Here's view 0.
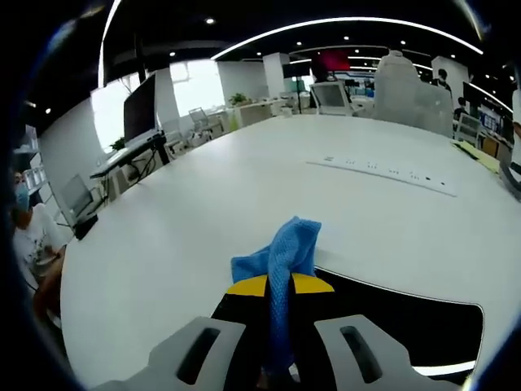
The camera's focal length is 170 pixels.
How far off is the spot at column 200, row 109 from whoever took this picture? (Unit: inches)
130.4
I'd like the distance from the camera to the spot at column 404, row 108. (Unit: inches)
22.4
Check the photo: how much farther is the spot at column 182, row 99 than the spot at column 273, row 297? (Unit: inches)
139.5
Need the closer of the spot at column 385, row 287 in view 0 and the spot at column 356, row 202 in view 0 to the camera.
spot at column 385, row 287 in view 0
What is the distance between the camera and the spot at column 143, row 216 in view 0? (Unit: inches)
9.8
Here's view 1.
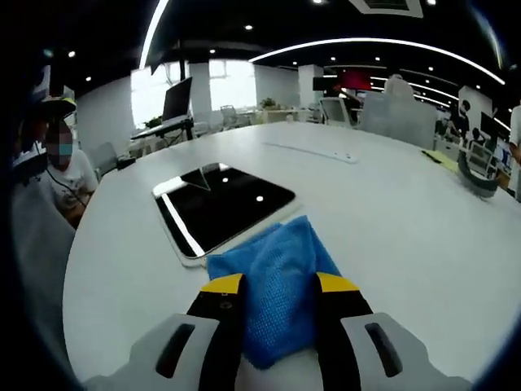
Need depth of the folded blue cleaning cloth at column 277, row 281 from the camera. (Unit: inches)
3.7
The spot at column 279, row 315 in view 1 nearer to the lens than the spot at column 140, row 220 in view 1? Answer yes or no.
yes
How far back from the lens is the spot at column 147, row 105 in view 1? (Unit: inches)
116.6
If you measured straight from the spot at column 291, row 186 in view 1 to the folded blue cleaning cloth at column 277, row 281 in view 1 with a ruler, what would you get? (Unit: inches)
7.2
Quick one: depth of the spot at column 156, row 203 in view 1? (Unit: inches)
9.1
